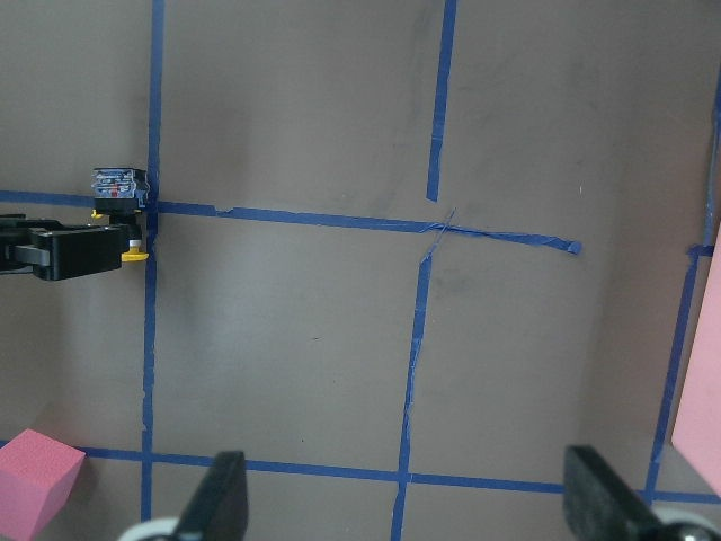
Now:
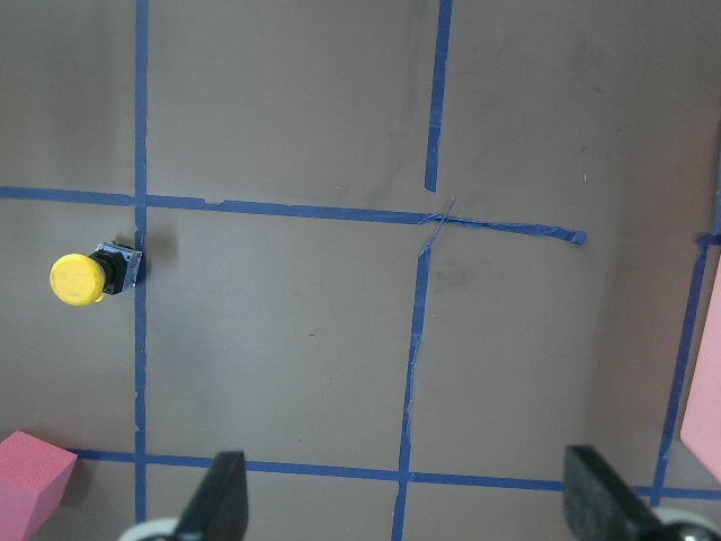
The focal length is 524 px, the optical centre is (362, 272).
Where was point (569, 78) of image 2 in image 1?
[566, 94]
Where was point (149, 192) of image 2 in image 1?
[161, 198]
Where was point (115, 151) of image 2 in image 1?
[129, 159]
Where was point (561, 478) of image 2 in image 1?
[559, 479]
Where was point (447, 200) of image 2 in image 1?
[448, 209]
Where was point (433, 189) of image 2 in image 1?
[434, 199]
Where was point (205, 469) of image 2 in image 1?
[206, 468]
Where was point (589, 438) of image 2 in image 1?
[586, 441]
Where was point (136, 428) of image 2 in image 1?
[143, 428]
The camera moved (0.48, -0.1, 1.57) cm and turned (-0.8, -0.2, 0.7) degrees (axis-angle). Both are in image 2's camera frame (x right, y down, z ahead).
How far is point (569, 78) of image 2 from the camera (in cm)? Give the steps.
In image 1: (566, 94)
Lens distortion: small
Without the rotation = (566, 94) rotated by (0.8, 0.2, -0.7) degrees = (567, 83)
Disparity in y = 83 − 78 = 5 px, too small to triangulate
Depth by eye ≈ 42.1 cm
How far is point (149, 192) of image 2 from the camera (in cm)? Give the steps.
In image 1: (161, 198)
Lens distortion: small
Without the rotation = (161, 198) rotated by (0.8, 0.2, -0.7) degrees = (162, 193)
Disparity in x = 162 − 149 = 13 px
Pixels from centre = 162 − 362 = -200 px
Depth = (focal length × move right − pixels from centre × move ahead) / disparity = (524 × 0.48 − (-200) × 1.57) / 13 = (251.52 − (-314)) / 13 = 565.52 / 13 = 43.5 cm
